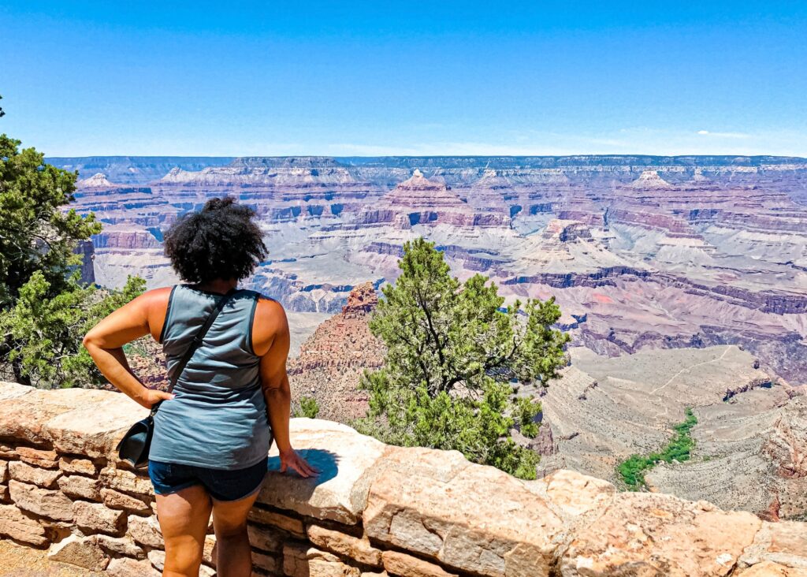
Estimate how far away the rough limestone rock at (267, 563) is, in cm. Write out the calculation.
Edge pixels: (252, 562), (282, 569)
Physical span ≈ 22.5 cm
Span in pixels = sqrt((282 - 252)^2 + (569 - 562)^2) = 31 px
Focal length ≈ 520 px
Distance = focal length * physical span / span in pixels = 520 * 22.5 / 31 = 377.4 cm
